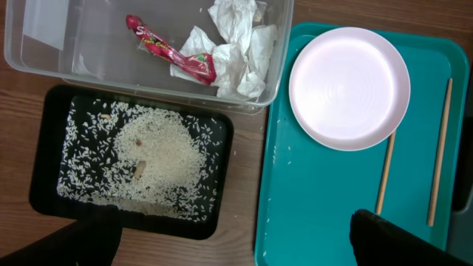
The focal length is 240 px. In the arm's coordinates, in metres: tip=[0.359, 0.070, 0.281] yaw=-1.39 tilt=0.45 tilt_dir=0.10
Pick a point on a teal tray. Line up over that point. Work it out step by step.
Teal tray: pixel (318, 188)
Going straight down, the gripper lands at: (230, 154)
Error right in the picture ≈ 0.141 m
Error up in the picture ≈ -0.055 m
Picture right, in the arm's axes = (cos(yaw), sin(yaw)) = (cos(-1.39), sin(-1.39)) = (0.180, -0.984)
Picture up, in the arm's axes = (-sin(yaw), cos(yaw)) = (0.984, 0.180)
Move = error right × picture right + error up × picture up = 0.141 × (0.180, -0.984) + (-0.055) × (0.984, 0.180) = (-0.029, -0.149) m
Goal = tip + move = (0.359, 0.070) + (-0.029, -0.149) = (0.330, -0.079) m
Distance to move = √((-0.029)² + (-0.149)²) = 0.152 m
Already lined up (within 0.02 m)? 0.152 ≥ 0.02, so no
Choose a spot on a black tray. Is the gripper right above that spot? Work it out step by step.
Black tray: pixel (49, 204)
Going straight down, the gripper lands at: (230, 154)
Error right in the picture ≈ -0.281 m
Error up in the picture ≈ -0.080 m
Picture right, in the arm's axes = (cos(yaw), sin(yaw)) = (cos(-1.39), sin(-1.39)) = (0.180, -0.984)
Picture up, in the arm's axes = (-sin(yaw), cos(yaw)) = (0.984, 0.180)
Move = error right × picture right + error up × picture up = -0.281 × (0.180, -0.984) + (-0.080) × (0.984, 0.180) = (-0.129, 0.262) m
Goal = tip + move = (0.359, 0.070) + (-0.129, 0.262) = (0.230, 0.332) m
Distance to move = √((-0.129)² + 0.262²) = 0.292 m
Lined up (within 0.02 m)? 0.292 ≥ 0.02, so no
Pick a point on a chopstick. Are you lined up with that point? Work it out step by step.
Chopstick: pixel (434, 194)
Going straight down, the gripper lands at: (230, 154)
Error right in the picture ≈ 0.332 m
Error up in the picture ≈ -0.066 m
Picture right, in the arm's axes = (cos(yaw), sin(yaw)) = (cos(-1.39), sin(-1.39)) = (0.180, -0.984)
Picture up, in the arm's axes = (-sin(yaw), cos(yaw)) = (0.984, 0.180)
Move = error right × picture right + error up × picture up = 0.332 × (0.180, -0.984) + (-0.066) × (0.984, 0.180) = (-0.005, -0.339) m
Goal = tip + move = (0.359, 0.070) + (-0.005, -0.339) = (0.354, -0.269) m
Distance to move = √((-0.005)² + (-0.339)²) = 0.339 m
Lined up (within 0.02 m)? 0.339 ≥ 0.02, so no
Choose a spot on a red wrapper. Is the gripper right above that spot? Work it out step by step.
Red wrapper: pixel (196, 63)
Going straight down, the gripper lands at: (230, 154)
Error right in the picture ≈ -0.049 m
Error up in the picture ≈ 0.132 m
Picture right, in the arm's axes = (cos(yaw), sin(yaw)) = (cos(-1.39), sin(-1.39)) = (0.180, -0.984)
Picture up, in the arm's axes = (-sin(yaw), cos(yaw)) = (0.984, 0.180)
Move = error right × picture right + error up × picture up = -0.049 × (0.180, -0.984) + 0.132 × (0.984, 0.180) = (0.121, 0.072) m
Goal = tip + move = (0.359, 0.070) + (0.121, 0.072) = (0.480, 0.142) m
Distance to move = √(0.121² + 0.072²) = 0.141 m
Lined up (within 0.02 m)? 0.141 ≥ 0.02, so no
